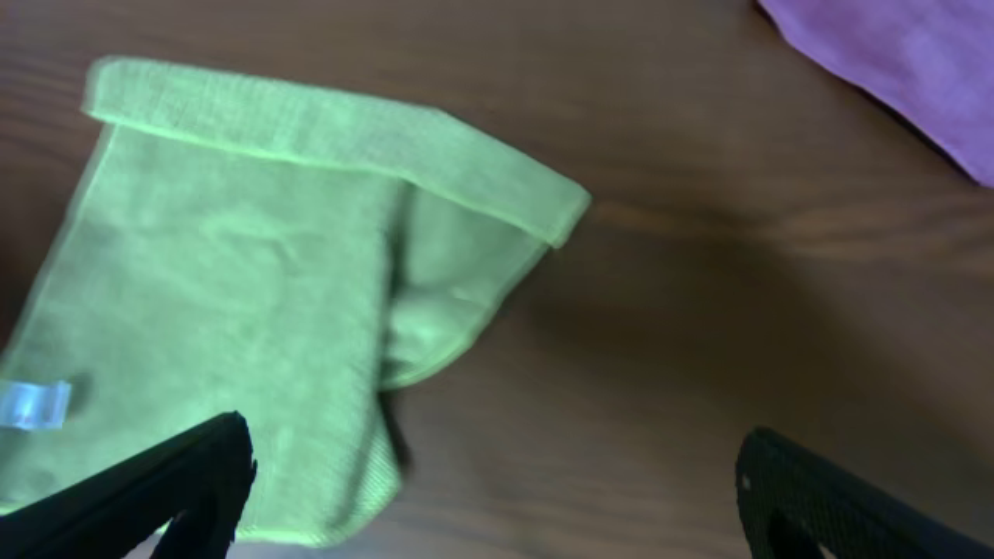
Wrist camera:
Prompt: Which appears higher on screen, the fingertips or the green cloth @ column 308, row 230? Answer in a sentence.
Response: In the picture, the green cloth @ column 308, row 230 appears higher than the fingertips.

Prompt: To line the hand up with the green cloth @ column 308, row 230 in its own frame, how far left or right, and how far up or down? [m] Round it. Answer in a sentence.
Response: Move the gripper 0.11 meters to the left and 0.02 meters down.

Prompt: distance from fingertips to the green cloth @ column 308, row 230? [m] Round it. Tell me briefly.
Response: The green cloth sits 0.22 meters from the gripper's fingertips.

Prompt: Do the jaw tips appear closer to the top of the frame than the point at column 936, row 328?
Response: No.

